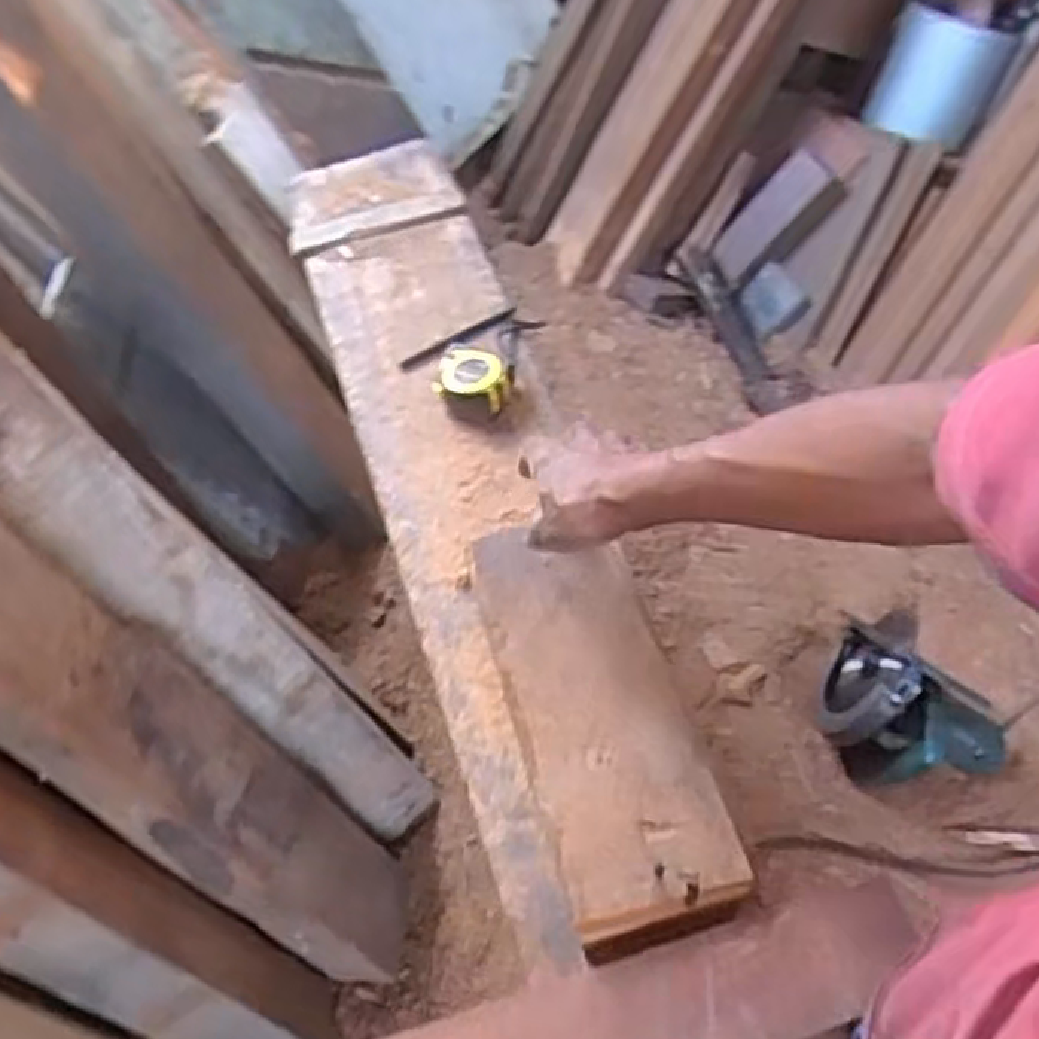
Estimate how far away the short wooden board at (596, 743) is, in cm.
75.5
